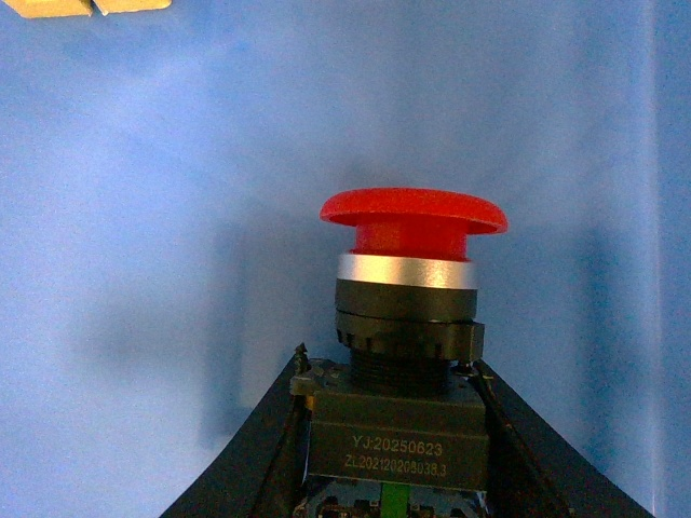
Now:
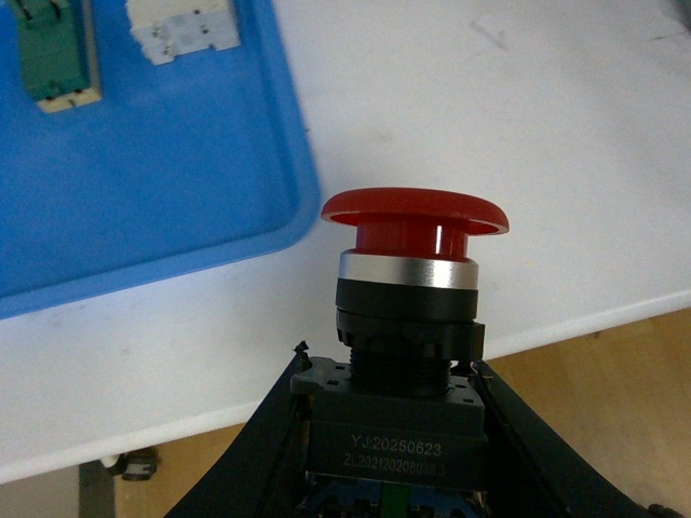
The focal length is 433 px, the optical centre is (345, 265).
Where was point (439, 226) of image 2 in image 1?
moved
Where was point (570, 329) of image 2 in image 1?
out of view
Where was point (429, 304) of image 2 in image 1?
moved
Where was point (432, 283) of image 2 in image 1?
moved
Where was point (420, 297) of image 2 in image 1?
moved
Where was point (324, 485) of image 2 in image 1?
on the gripper
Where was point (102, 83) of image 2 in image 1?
out of view
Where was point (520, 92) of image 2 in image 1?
out of view
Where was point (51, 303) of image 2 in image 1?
out of view
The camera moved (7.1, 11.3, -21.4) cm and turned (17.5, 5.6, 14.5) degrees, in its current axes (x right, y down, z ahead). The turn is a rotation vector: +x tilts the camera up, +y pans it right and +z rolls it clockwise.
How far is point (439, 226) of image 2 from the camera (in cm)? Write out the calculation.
In image 1: it moved, so can't triangulate
Estimated depth ~ 8.0 cm
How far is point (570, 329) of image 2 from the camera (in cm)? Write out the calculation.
In image 1: out of view, so can't triangulate
Estimated depth ~ 27.8 cm
